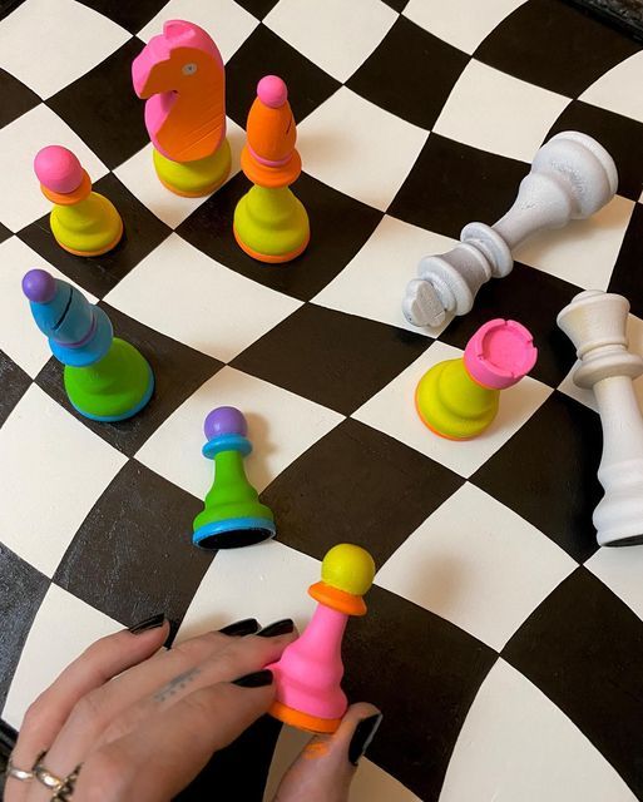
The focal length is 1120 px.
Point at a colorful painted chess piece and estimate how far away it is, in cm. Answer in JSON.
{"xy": [271, 181], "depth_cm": 40.2}
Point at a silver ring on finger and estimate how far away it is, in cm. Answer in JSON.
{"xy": [57, 782], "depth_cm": 33.0}
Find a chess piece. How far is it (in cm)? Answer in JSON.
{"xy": [533, 209], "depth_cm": 41.9}
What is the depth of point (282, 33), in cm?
47.5
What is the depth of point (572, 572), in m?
0.388
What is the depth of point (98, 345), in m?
0.372
